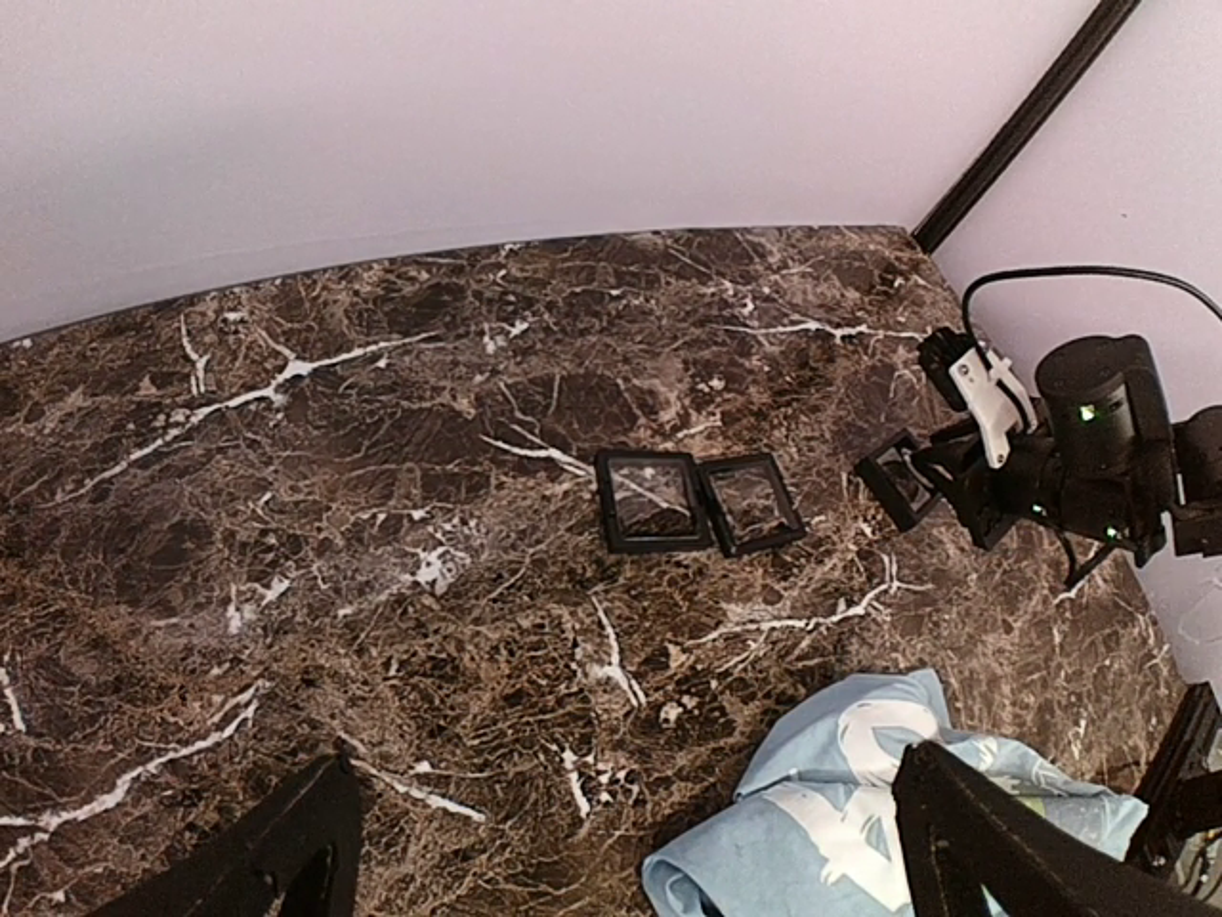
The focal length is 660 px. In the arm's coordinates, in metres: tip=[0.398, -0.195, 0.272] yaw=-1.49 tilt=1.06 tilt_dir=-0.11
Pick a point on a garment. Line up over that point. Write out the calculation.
Garment: pixel (804, 845)
Going straight down, the gripper lands at: (452, 834)
Error right in the picture: about 0.179 m
Error up in the picture: about -0.010 m
Picture right, in the arm's axes = (cos(yaw), sin(yaw)) = (cos(-1.49), sin(-1.49)) = (0.081, -0.997)
Picture up, in the arm's axes = (-sin(yaw), cos(yaw)) = (0.997, 0.081)
Move = error right * picture right + error up * picture up = 0.179 * (0.081, -0.997) + (-0.010) * (0.997, 0.081) = (0.005, -0.179) m
Goal = tip + move = (0.398, -0.195) + (0.005, -0.179) = (0.403, -0.374) m
Distance to move = sqrt(0.005^2 + (-0.179)^2) = 0.179 m
Lined up already (within 0.02 m)? 0.179 >= 0.02, so no
